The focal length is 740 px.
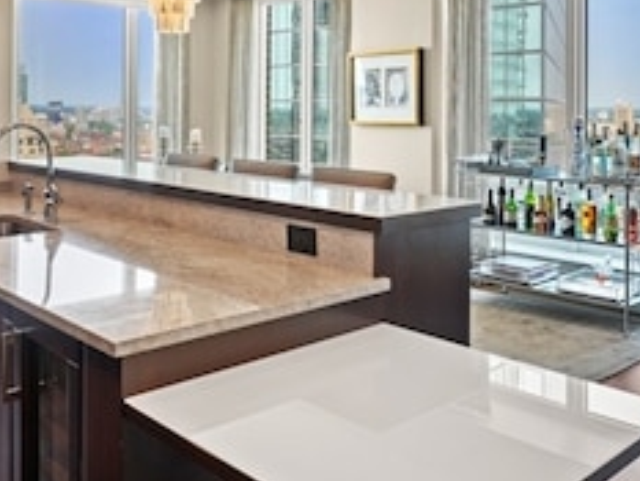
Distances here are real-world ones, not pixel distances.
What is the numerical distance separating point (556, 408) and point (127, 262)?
1.32m

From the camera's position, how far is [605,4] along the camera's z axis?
4900mm

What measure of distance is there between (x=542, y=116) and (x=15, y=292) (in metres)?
4.27

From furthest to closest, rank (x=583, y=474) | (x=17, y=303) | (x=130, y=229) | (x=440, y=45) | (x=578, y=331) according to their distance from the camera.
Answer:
(x=440, y=45) > (x=578, y=331) > (x=130, y=229) > (x=17, y=303) > (x=583, y=474)

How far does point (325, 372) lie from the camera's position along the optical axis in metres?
1.74

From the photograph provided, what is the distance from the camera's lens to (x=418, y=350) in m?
1.88

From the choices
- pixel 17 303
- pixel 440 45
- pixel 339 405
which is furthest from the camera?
pixel 440 45

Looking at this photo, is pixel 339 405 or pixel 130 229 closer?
pixel 339 405

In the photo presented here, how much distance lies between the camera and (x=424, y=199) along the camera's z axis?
248cm

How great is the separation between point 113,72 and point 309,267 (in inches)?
222

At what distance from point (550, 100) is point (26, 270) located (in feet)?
13.5

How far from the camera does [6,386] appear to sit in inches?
78.2

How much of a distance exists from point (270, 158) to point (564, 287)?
3510 mm

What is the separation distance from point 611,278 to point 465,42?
197 cm

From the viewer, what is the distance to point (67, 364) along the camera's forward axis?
1.73 m

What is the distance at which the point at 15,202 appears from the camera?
3.62 meters

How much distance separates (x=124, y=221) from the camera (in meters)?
3.08

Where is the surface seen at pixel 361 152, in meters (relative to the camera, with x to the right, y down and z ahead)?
(0.36, -0.78, 6.32)

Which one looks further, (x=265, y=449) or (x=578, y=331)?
(x=578, y=331)

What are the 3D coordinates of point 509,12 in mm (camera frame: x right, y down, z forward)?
(1440, -1733, 5382)

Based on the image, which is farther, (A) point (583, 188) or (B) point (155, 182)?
(A) point (583, 188)

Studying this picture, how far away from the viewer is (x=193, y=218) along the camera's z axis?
2.73 metres

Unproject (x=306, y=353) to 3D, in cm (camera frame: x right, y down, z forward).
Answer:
(-3, 25, 187)
